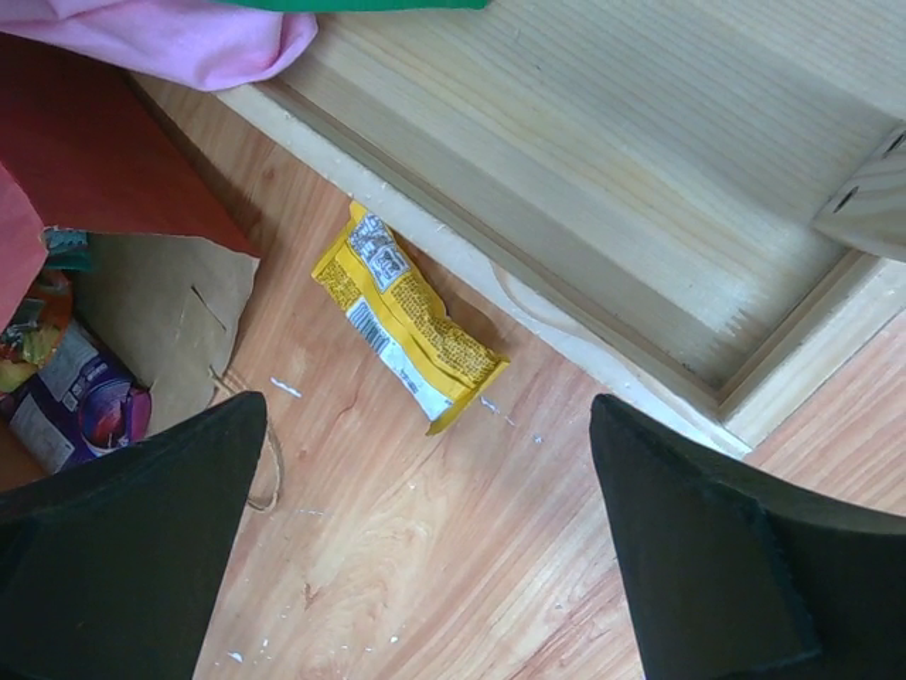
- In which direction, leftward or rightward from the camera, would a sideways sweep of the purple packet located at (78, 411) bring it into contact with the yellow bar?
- rightward
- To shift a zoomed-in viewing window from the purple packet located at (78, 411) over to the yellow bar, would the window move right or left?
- right
